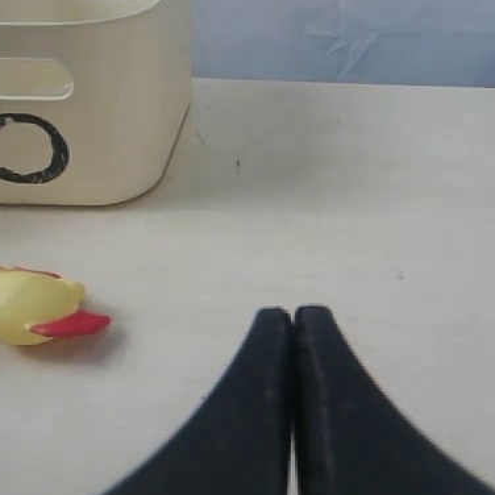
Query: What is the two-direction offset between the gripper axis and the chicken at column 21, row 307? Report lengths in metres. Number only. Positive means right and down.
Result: (-0.141, 0.113)
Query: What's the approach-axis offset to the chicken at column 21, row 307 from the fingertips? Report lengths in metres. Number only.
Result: 0.203
